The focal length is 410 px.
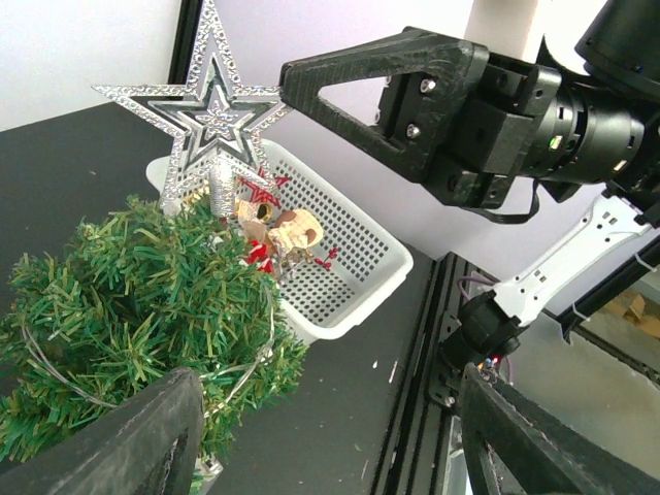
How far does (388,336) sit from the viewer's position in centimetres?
64.8

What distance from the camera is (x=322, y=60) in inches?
6.94

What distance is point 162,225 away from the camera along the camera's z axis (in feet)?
0.69

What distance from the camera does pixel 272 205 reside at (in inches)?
28.68

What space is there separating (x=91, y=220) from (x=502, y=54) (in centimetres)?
56.5

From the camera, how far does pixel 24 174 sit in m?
0.57

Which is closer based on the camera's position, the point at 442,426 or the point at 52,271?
the point at 52,271

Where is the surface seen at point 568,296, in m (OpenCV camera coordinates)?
(0.515, 0.099, 0.873)

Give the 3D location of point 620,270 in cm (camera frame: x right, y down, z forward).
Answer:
(57.9, 4.0, 80.4)

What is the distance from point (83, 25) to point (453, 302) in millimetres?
790

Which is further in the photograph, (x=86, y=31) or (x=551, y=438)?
(x=86, y=31)

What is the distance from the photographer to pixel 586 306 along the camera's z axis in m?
0.85

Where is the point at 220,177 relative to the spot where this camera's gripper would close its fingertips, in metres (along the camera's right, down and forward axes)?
(-0.053, -0.067, 0.095)

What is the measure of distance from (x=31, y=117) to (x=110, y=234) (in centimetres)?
60.0

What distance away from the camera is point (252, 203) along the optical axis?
695 mm

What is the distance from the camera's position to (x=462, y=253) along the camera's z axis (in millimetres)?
910

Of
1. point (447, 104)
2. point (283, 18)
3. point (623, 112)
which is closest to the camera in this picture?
point (447, 104)

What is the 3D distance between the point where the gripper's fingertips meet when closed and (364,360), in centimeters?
51.5

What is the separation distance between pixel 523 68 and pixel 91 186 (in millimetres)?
627

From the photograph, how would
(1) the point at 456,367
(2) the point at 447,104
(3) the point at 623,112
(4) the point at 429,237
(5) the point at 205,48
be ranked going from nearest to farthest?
(5) the point at 205,48, (2) the point at 447,104, (3) the point at 623,112, (1) the point at 456,367, (4) the point at 429,237

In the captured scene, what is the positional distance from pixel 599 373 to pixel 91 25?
3.719 ft

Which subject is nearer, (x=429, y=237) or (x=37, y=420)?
(x=37, y=420)

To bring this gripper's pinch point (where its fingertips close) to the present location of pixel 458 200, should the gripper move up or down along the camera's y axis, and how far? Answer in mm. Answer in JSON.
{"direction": "up", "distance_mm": 57}

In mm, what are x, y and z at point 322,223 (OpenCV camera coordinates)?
(-17, -48, 698)

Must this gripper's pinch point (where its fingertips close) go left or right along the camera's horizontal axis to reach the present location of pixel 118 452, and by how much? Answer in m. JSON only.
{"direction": "left", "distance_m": 0.032}

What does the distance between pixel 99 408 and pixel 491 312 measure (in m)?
0.50

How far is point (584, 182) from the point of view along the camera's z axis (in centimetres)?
24.4
